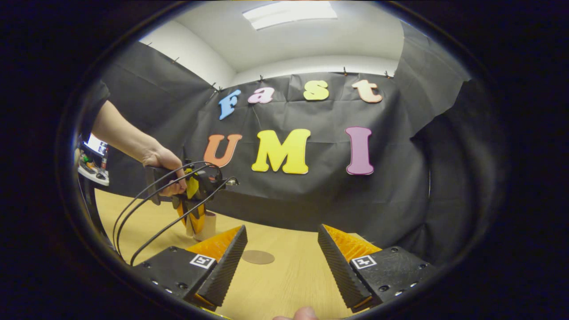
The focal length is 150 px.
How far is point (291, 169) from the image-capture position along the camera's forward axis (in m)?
0.84

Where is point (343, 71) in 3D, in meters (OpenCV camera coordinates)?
(0.548, -0.957, 0.991)

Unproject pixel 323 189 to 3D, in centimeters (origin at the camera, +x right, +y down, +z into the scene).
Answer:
(21.1, 17.8, 73.2)

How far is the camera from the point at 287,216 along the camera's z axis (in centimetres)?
74.2

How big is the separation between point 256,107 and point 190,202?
1.04 metres

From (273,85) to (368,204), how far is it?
132.0 centimetres

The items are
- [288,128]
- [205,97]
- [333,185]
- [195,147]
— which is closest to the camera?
[333,185]

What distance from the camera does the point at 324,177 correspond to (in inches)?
29.54

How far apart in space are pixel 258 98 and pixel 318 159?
0.84m

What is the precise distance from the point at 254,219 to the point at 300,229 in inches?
11.17

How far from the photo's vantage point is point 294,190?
0.78 m

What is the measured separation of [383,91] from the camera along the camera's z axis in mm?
731

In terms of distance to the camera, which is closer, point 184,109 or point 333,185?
point 333,185

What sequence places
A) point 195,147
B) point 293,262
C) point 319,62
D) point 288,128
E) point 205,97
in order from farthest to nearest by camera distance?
point 319,62, point 205,97, point 195,147, point 288,128, point 293,262

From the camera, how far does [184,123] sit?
1.20 metres

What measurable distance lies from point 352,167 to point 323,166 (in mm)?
164

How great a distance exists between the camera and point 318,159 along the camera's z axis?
31.38 inches

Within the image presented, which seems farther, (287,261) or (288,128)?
(288,128)

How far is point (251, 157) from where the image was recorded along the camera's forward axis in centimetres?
95.0

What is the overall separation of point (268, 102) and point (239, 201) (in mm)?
907

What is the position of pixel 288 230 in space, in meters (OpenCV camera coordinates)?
(0.020, 0.421, 0.663)

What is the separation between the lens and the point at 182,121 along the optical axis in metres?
1.17

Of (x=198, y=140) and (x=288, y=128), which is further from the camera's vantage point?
(x=198, y=140)
